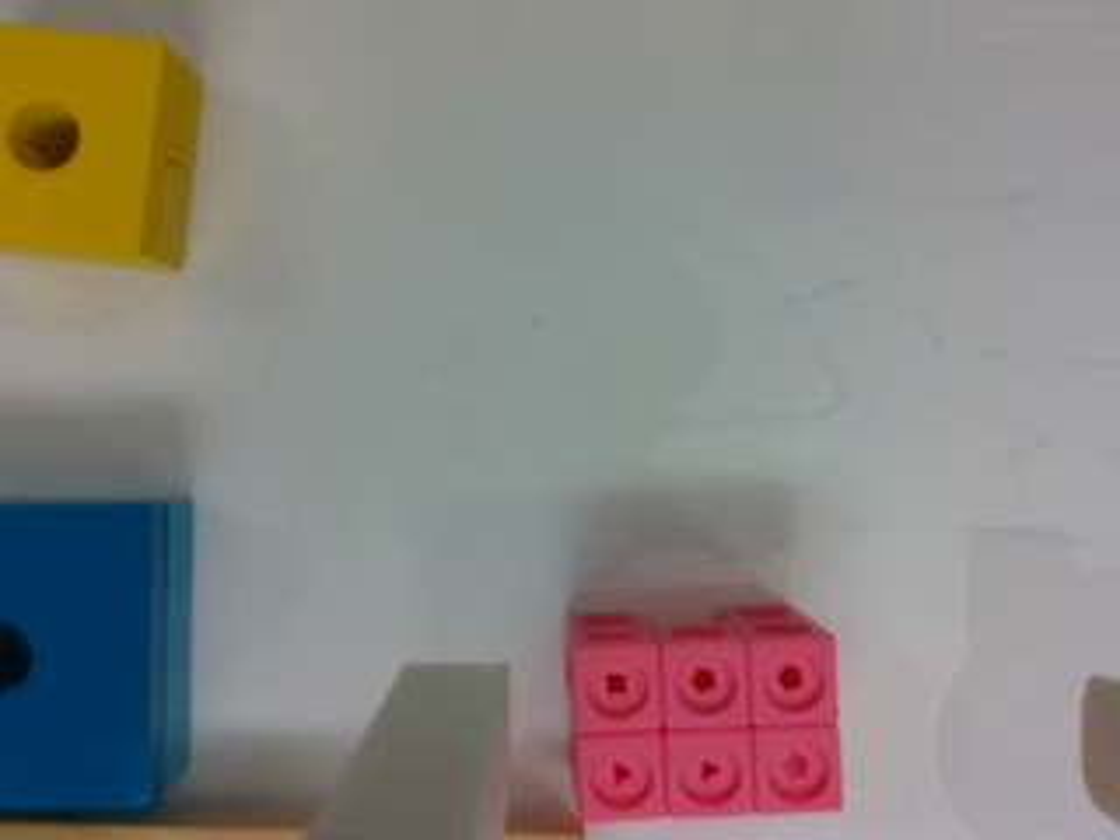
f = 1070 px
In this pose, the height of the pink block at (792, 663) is 3.9 centimetres.
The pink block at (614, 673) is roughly 2.0 centimetres across.
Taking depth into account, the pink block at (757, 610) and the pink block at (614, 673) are 4.9 centimetres apart.
